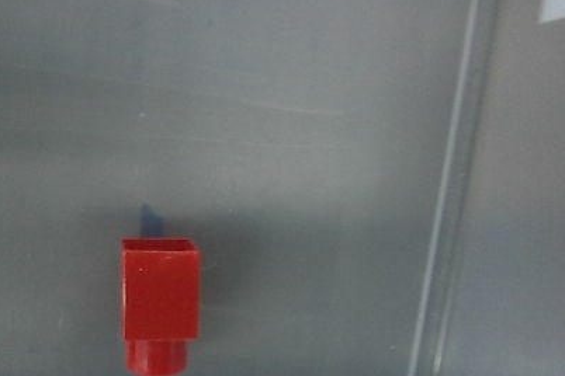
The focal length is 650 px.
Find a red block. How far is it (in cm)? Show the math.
Location: (162, 326)
Edge pixels: (121, 309), (200, 309)
Size in the image = 200 - 121 = 79 px
Actual size: about 3.2 cm
Distance = focal length * actual size / size in the image = 650 * 3.2 / 79 = 26.3 cm
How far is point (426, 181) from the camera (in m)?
0.310
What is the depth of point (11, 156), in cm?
28.0
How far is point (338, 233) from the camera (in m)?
0.307
